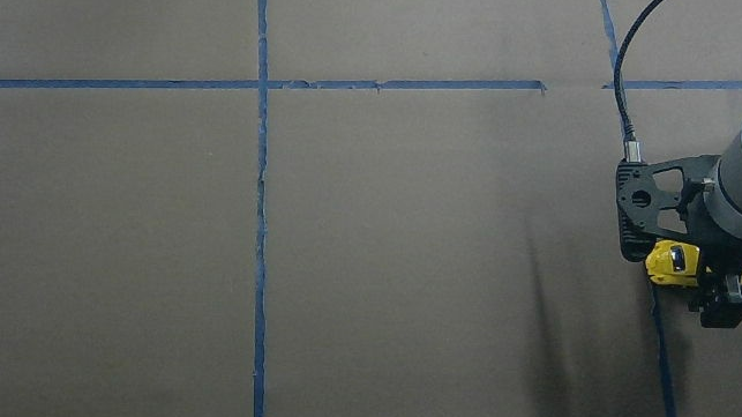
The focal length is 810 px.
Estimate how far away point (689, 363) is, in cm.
79.1
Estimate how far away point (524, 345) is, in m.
0.80
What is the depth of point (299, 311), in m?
0.81
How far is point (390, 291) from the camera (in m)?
0.82
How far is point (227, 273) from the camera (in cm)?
82.0
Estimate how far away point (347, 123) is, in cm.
88.7
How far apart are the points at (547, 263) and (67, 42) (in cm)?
57.8
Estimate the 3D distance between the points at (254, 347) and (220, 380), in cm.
4.5
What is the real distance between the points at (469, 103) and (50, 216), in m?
0.47
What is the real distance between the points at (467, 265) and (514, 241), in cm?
5.5
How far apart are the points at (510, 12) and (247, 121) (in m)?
0.33
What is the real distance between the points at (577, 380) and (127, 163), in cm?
50.6
